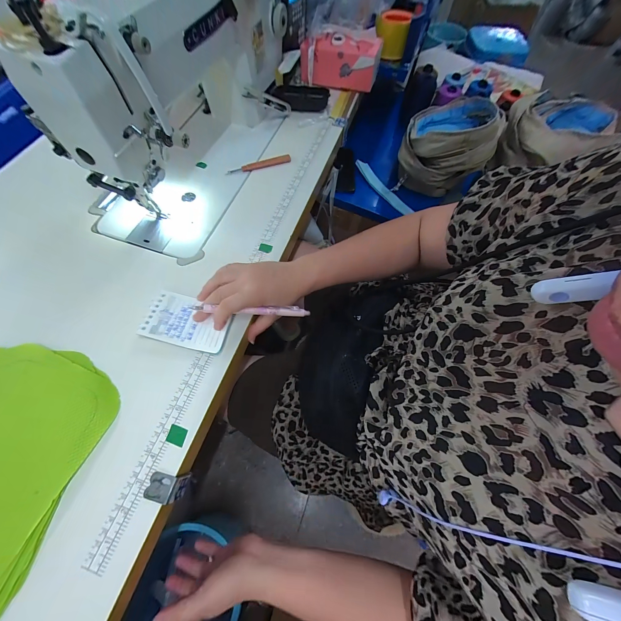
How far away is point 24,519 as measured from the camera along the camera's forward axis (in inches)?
10.33

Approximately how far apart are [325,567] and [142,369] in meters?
0.328

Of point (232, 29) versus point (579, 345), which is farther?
point (232, 29)

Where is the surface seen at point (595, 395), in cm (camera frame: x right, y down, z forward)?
(17.5, 5.2, 16.2)

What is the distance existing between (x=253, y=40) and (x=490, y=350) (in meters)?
0.589

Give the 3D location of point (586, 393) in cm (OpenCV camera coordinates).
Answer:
(17.4, 5.2, 16.6)

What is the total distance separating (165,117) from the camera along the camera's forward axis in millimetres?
278

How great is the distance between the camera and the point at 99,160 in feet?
0.998

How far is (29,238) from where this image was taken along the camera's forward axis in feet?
1.365

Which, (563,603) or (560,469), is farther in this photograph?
(560,469)

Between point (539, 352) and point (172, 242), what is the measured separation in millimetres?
465

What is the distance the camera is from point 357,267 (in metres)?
0.382

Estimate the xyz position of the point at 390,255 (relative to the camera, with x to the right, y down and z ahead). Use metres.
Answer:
(0.116, -0.080, 0.383)

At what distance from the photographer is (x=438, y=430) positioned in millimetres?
213

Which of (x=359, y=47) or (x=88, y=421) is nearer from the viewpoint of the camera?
(x=88, y=421)

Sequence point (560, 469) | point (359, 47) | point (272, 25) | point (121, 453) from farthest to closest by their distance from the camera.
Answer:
point (359, 47), point (272, 25), point (121, 453), point (560, 469)

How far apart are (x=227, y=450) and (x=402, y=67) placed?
125.6 cm

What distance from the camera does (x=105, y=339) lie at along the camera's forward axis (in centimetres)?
45.6

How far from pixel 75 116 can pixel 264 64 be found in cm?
39.8

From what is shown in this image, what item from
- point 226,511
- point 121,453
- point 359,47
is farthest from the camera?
point 226,511

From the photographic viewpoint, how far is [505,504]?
6.58 inches

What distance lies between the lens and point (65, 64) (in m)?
0.226

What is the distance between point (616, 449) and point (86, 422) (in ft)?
1.505
